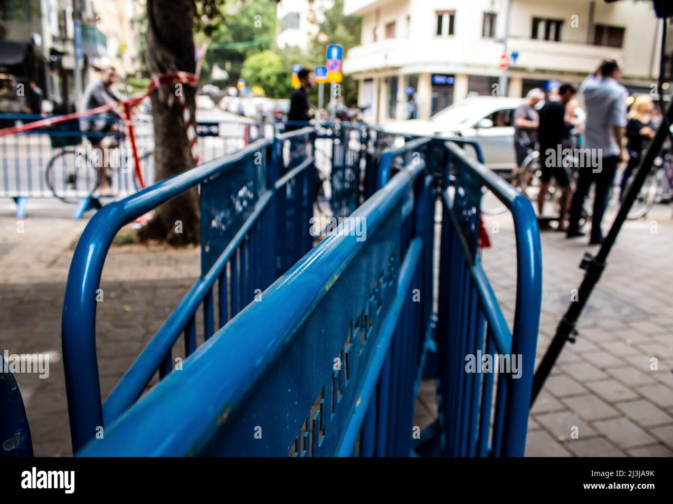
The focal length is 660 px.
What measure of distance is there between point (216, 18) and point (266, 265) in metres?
6.04

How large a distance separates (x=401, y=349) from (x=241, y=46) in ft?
264

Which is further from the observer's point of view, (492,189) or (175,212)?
(175,212)

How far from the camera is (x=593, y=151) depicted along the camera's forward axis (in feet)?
25.1

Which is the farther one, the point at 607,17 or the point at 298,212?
the point at 607,17

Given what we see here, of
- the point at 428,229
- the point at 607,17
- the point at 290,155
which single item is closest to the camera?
the point at 428,229

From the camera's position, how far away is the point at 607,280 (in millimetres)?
6167

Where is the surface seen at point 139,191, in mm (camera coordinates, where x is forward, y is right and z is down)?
(1800, -534, -164)

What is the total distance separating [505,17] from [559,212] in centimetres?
1556

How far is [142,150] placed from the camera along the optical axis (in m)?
13.8

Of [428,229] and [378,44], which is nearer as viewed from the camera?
[428,229]

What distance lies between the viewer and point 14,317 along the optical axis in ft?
15.5

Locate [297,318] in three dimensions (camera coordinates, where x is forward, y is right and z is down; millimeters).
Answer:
(823, -48, 83)

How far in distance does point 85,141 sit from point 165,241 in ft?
20.6

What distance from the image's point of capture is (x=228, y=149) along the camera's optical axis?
14333mm

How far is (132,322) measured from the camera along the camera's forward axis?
4.72 m

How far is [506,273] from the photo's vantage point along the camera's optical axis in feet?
20.9

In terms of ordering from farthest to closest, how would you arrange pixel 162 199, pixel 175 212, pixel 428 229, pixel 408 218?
1. pixel 175 212
2. pixel 428 229
3. pixel 408 218
4. pixel 162 199

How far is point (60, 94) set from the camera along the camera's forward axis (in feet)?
117

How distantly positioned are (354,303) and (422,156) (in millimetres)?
2297

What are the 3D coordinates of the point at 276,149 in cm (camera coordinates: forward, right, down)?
(420, -38, -65)

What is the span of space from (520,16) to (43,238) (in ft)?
69.9
